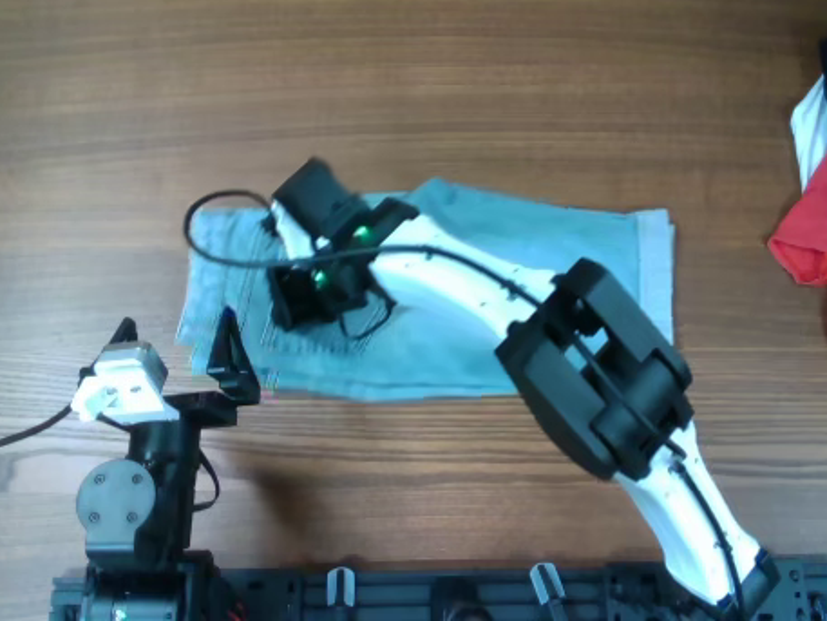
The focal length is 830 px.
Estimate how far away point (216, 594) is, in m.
0.707
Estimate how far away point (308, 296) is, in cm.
82.0
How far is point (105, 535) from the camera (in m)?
0.580
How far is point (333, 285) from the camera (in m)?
0.796
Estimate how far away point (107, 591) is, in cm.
63.3
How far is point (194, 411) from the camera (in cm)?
69.3
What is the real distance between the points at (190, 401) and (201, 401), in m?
0.010
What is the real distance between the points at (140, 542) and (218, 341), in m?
0.184
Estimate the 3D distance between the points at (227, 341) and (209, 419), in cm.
7.0
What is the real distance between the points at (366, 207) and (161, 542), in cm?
32.9
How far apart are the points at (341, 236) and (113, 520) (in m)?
0.301
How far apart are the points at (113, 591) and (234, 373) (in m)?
0.189
